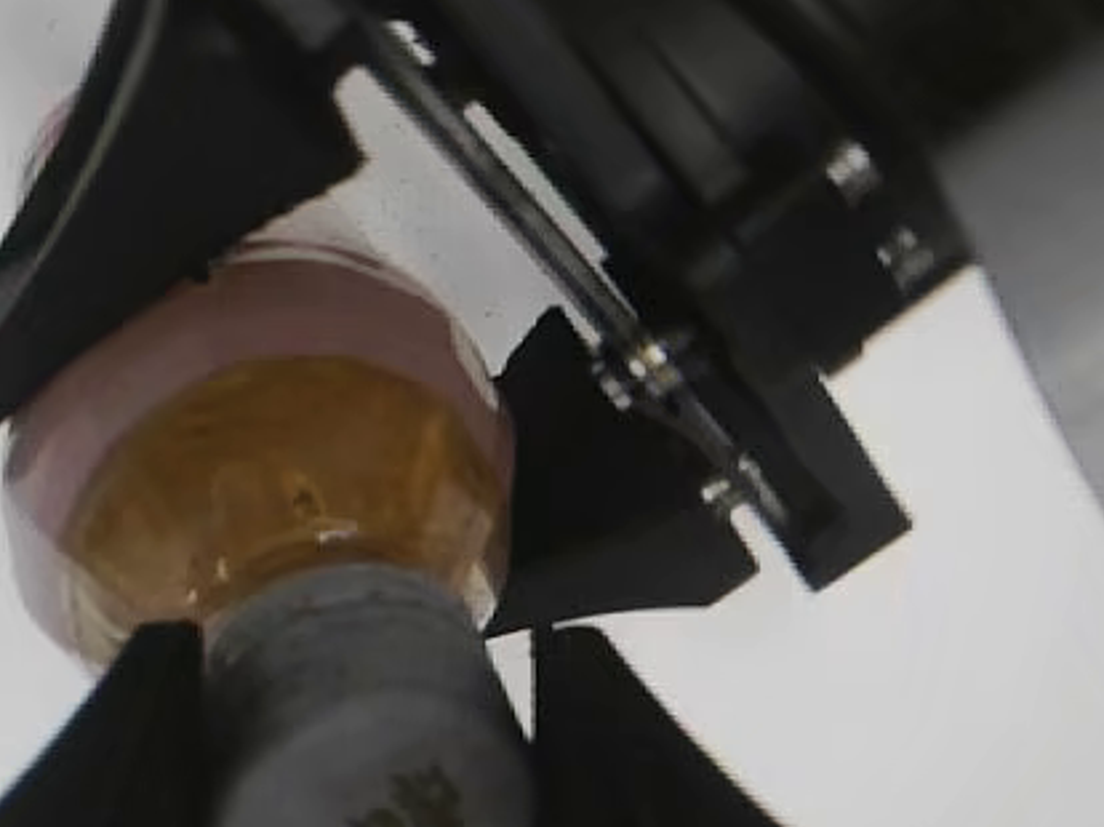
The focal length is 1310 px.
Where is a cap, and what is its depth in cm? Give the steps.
Pixel: (364, 788)
Endpoints: (214, 761), (529, 761)
Apparent size = 529 - 214 = 315 px
Actual size: about 2.6 cm
Distance = focal length * actual size / apparent size = 1310 * 2.6 / 315 = 10.8 cm
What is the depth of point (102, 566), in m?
0.136
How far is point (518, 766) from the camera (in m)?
0.109
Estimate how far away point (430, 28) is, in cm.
14.3
